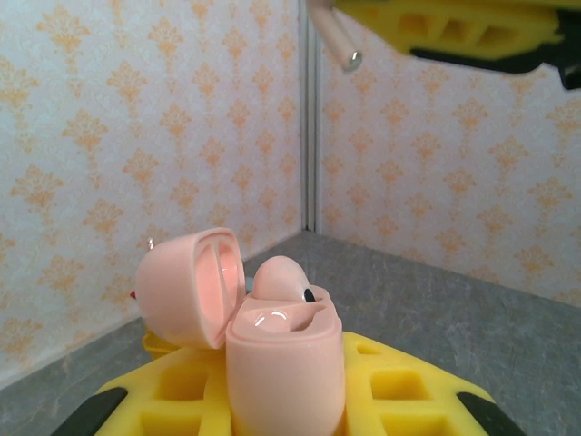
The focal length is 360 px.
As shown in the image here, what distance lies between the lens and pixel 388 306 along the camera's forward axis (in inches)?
22.44

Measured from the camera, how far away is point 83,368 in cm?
45.8

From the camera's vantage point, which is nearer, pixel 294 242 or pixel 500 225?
pixel 500 225

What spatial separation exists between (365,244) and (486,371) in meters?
0.438

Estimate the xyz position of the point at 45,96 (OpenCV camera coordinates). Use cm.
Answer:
(-29.8, -15.1, 43.9)

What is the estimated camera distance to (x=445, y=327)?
0.518 metres

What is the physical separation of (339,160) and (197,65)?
1.241 feet

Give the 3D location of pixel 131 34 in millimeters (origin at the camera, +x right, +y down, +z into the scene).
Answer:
(-220, -260, 501)

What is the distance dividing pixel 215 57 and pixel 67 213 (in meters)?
0.351

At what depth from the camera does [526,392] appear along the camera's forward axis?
40.5 cm

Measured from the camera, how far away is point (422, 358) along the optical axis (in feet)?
1.509

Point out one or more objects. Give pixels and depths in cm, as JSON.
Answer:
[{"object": "case", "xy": [286, 362], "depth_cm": 5.2}]

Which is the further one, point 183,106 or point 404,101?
point 404,101

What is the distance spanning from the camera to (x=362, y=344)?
80 mm

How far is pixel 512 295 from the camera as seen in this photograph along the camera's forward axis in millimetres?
589

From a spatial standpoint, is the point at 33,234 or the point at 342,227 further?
the point at 342,227

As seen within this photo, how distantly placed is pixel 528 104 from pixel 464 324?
36.8 centimetres

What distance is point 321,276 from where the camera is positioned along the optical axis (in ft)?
2.170
